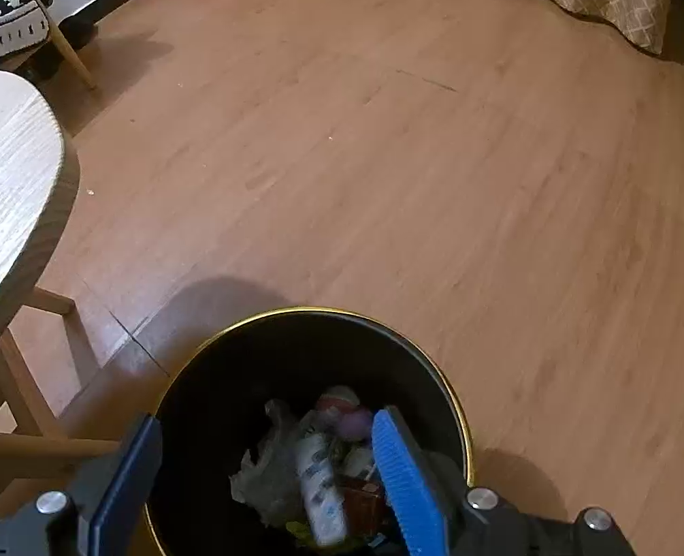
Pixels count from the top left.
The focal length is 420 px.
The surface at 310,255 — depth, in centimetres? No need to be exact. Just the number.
65
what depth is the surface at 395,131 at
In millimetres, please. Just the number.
775
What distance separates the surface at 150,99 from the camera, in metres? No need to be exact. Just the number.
0.96
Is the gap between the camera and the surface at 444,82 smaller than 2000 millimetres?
yes
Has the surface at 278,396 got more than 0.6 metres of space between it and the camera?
no
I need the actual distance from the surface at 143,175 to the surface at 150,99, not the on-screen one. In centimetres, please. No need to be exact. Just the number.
32
